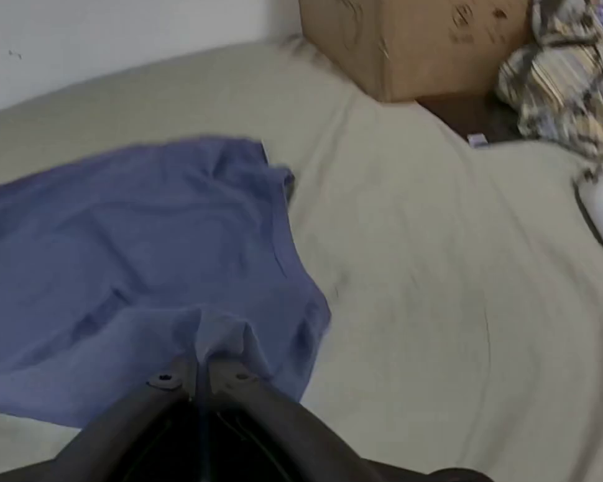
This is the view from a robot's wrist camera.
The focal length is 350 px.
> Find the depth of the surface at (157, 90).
26.9 in
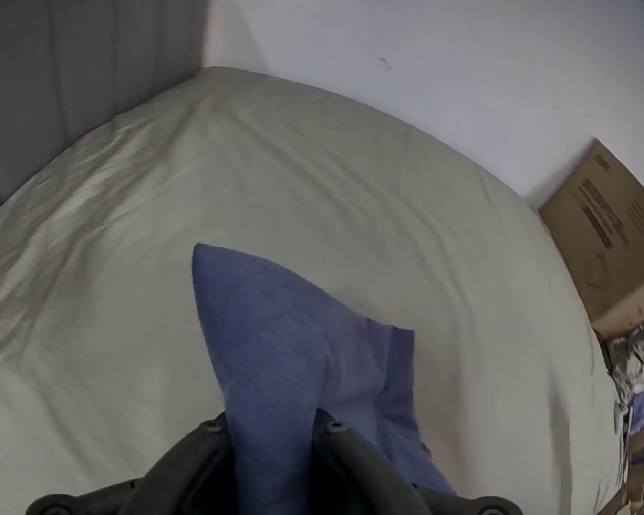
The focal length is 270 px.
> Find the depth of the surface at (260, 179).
14.8 in
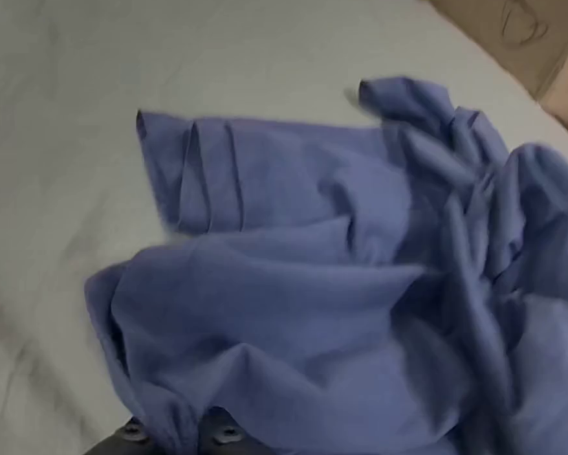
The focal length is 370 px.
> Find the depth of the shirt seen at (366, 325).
6.5 in
